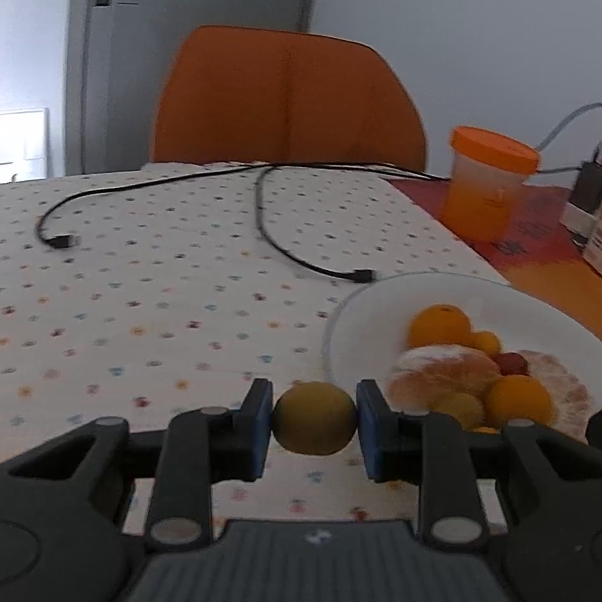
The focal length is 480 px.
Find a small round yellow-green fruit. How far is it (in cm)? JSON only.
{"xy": [315, 417], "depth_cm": 13.1}
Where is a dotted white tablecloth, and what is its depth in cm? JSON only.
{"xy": [2, 311], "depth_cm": 27.2}
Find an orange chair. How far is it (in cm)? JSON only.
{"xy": [288, 96], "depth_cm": 78.2}
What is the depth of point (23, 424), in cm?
20.6
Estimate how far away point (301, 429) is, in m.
0.131
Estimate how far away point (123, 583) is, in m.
0.047
